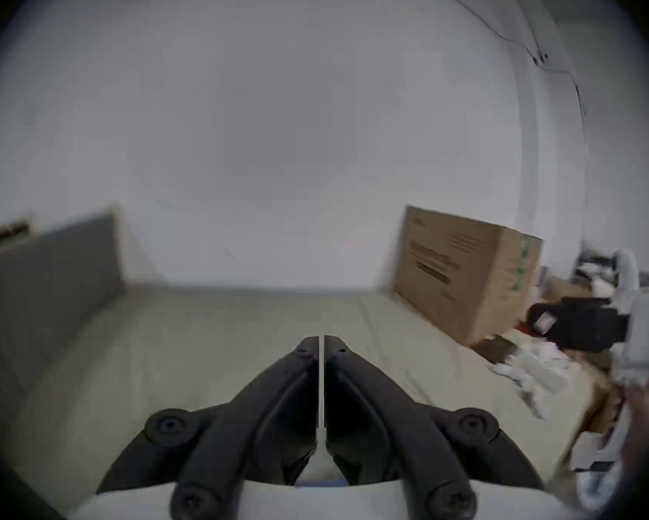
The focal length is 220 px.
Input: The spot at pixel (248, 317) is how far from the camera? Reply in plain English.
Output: Along the camera's viewing axis, the spot at pixel (248, 317) is 784 mm out.
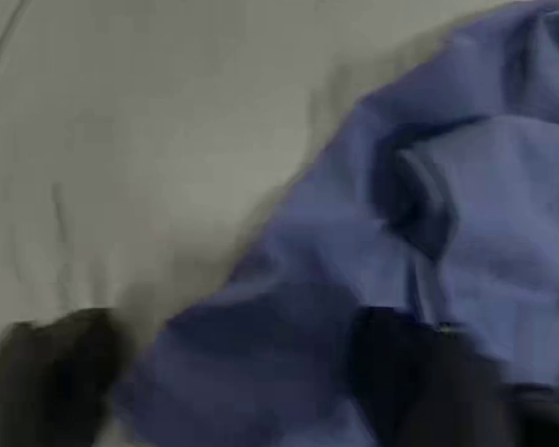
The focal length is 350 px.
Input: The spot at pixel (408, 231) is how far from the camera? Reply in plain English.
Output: Along the camera's viewing axis, the spot at pixel (408, 231) is 129 mm out.
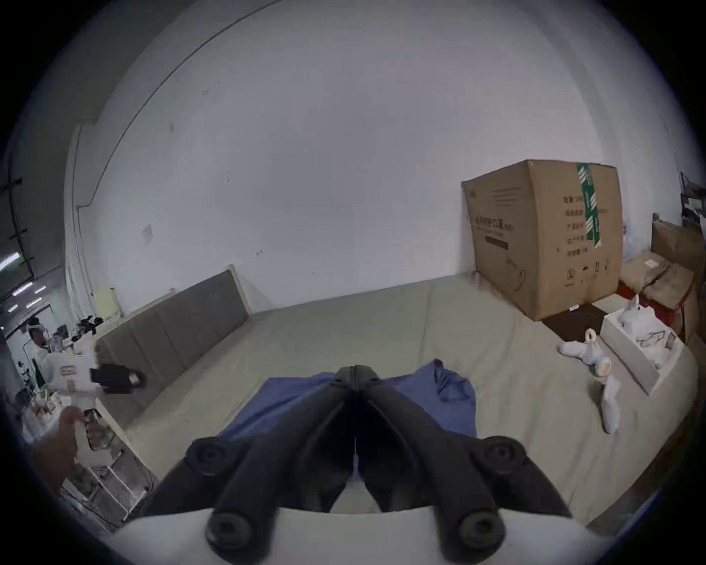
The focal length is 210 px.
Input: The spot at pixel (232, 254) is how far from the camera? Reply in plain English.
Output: Along the camera's viewing axis, the spot at pixel (232, 254) is 1286 mm out.
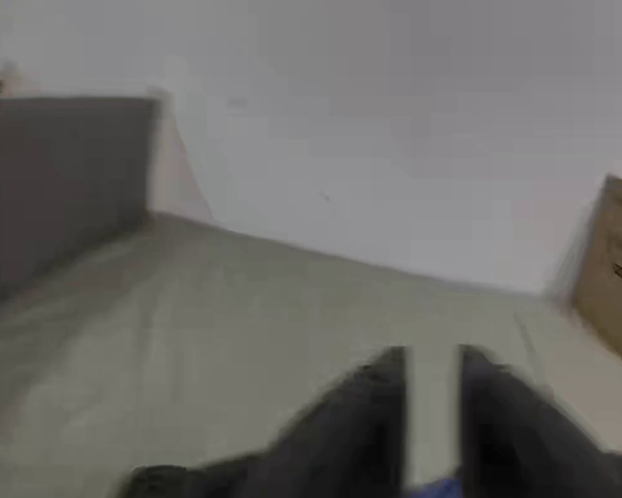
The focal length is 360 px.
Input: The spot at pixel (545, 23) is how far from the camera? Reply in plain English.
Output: Along the camera's viewing axis, the spot at pixel (545, 23) is 808 mm out.
